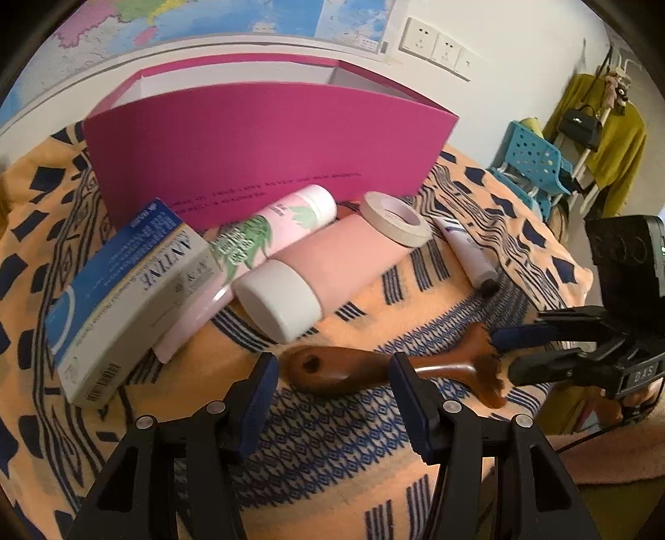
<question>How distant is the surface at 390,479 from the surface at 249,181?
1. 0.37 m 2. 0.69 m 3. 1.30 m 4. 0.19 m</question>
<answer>4</answer>
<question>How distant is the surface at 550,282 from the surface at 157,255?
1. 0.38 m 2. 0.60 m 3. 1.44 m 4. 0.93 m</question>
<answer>1</answer>
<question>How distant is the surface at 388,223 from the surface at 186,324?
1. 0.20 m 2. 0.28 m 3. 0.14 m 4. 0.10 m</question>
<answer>3</answer>
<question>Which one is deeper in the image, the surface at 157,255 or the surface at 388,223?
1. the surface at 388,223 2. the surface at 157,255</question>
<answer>1</answer>
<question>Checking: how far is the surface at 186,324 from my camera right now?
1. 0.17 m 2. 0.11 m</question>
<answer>2</answer>
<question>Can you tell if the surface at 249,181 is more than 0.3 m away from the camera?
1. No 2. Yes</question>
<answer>1</answer>
